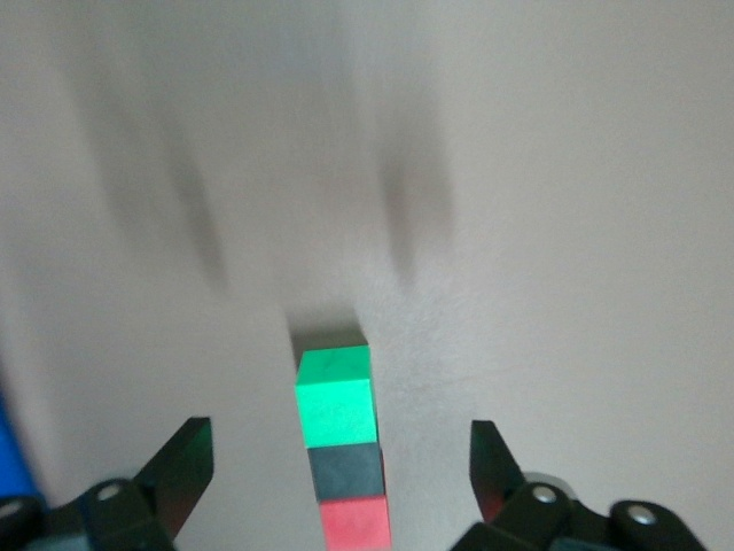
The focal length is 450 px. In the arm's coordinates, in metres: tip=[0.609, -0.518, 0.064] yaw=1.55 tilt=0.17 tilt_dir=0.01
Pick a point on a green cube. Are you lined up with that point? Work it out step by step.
Green cube: pixel (333, 383)
Where the gripper would land: (346, 407)
Offset right in the picture: about -0.004 m
Offset up in the picture: about 0.011 m
Picture right, in the arm's axes = (cos(yaw), sin(yaw)) = (cos(1.55), sin(1.55)) = (0.021, 1.000)
Picture up, in the arm's axes = (-sin(yaw), cos(yaw)) = (-1.000, 0.021)
Move = offset right * picture right + offset up * picture up = -0.004 * (0.021, 1.000) + 0.011 * (-1.000, 0.021) = (-0.011, -0.004) m
New position = tip + move = (0.609, -0.518) + (-0.011, -0.004) = (0.598, -0.522) m
Length of the move = sqrt((-0.011)^2 + (-0.004)^2) = 0.012 m
Lined up (within 0.02 m)? 0.012 < 0.02, so yes
